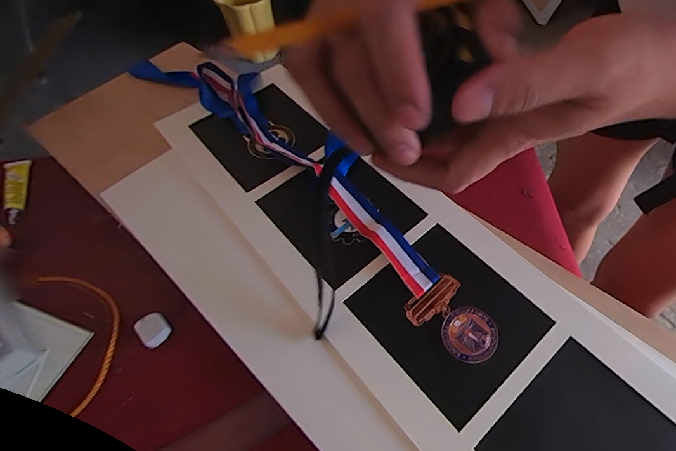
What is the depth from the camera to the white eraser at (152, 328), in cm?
30.2
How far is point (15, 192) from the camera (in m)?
0.373
